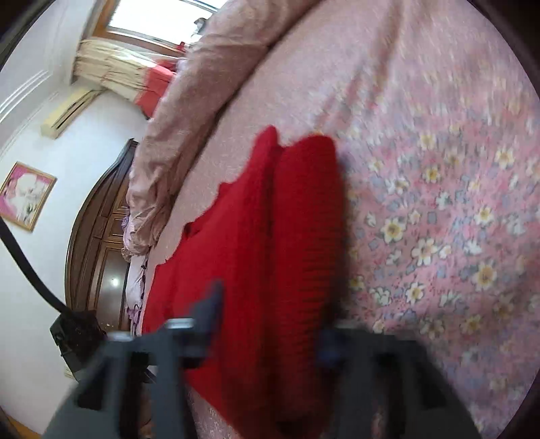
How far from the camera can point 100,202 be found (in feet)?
4.518

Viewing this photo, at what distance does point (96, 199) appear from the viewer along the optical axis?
1.356 m

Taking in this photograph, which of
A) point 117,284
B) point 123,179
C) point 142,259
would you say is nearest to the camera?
point 142,259

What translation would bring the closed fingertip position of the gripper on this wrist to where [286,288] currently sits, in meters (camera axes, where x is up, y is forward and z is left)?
(0.012, -0.043, -0.010)

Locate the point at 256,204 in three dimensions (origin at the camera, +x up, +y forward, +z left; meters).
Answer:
(0.014, 0.107, 0.002)

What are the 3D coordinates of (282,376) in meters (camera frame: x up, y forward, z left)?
(-0.065, 0.076, -0.010)

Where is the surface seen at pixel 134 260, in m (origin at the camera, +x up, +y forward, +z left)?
(-0.185, 1.124, 0.799)

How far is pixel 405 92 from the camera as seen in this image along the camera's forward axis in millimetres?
79

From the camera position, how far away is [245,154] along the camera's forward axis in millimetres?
267

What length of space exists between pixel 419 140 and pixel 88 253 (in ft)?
5.889

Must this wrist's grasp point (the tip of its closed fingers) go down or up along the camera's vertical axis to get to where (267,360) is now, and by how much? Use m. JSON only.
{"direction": "down", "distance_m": 0.021}

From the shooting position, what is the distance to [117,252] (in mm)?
1271

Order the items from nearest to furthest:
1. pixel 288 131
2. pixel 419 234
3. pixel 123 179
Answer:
pixel 419 234, pixel 288 131, pixel 123 179

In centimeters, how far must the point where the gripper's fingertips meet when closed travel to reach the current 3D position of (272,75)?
32.1

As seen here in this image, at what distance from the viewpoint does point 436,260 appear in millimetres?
60

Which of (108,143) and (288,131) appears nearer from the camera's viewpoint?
(288,131)

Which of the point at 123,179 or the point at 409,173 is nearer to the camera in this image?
the point at 409,173

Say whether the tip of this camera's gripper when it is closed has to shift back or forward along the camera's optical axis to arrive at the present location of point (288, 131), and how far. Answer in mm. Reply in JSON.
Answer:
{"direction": "forward", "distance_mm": 58}

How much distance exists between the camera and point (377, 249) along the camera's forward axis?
0.282 feet

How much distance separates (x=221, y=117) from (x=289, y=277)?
0.480 metres

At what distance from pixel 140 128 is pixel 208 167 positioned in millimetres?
2304

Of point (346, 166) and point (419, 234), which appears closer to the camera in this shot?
point (419, 234)

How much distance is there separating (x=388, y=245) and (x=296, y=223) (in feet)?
0.148

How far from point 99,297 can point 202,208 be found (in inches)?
53.39

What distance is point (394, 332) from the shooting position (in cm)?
6.8

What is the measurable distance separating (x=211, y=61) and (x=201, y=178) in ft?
0.889

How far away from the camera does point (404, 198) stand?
0.256ft
